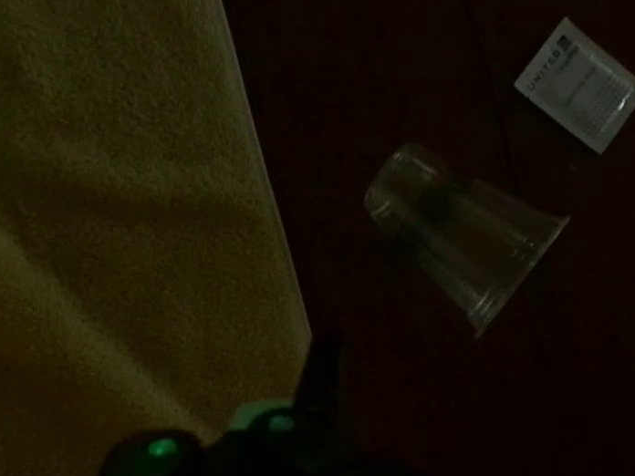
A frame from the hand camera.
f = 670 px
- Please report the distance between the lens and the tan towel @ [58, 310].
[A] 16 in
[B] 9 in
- A
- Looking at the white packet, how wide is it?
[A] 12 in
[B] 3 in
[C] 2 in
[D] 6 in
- B
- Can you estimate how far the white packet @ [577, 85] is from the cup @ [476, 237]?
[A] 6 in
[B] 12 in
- A
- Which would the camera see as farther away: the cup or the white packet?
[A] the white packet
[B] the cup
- A
